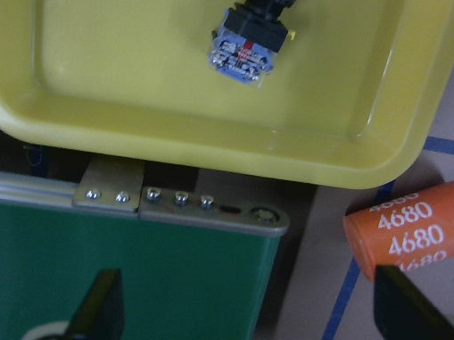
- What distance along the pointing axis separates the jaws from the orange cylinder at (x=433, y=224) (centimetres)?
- 10.8 centimeters.
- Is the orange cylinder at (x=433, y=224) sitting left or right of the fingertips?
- Right.
